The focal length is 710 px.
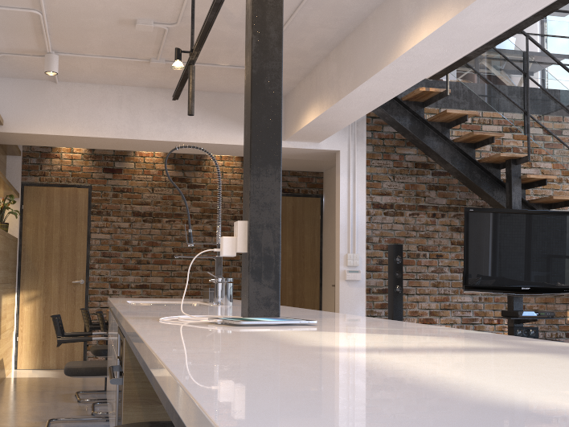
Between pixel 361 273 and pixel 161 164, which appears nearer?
pixel 361 273

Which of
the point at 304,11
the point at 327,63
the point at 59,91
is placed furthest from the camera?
the point at 59,91

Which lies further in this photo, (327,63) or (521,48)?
(521,48)

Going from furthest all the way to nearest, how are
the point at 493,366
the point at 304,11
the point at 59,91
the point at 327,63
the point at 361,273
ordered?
the point at 361,273 > the point at 59,91 > the point at 327,63 > the point at 304,11 > the point at 493,366

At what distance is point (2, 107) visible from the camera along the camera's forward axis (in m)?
6.40

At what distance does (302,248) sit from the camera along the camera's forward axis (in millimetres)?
8846

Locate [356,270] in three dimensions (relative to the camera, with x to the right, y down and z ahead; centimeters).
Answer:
(71, 57, 712)

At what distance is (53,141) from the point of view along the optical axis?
6.79 metres

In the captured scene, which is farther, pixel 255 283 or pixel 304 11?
pixel 304 11

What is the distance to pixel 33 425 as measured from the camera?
4836 millimetres

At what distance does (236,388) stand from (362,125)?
674cm

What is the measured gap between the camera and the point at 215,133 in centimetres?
691

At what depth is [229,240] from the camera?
2.15 meters

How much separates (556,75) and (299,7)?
4357 millimetres

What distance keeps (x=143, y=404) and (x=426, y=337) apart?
1069 mm

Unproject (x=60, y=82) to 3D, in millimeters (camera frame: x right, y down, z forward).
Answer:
(-2091, -1225, 6563)

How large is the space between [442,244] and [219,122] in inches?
102

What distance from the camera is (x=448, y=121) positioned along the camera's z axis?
22.7ft

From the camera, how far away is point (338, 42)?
18.1 ft

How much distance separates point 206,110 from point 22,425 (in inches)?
134

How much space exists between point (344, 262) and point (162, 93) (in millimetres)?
2426

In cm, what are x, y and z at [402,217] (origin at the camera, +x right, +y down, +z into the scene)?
(119, 4, 733)

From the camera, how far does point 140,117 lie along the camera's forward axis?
673cm
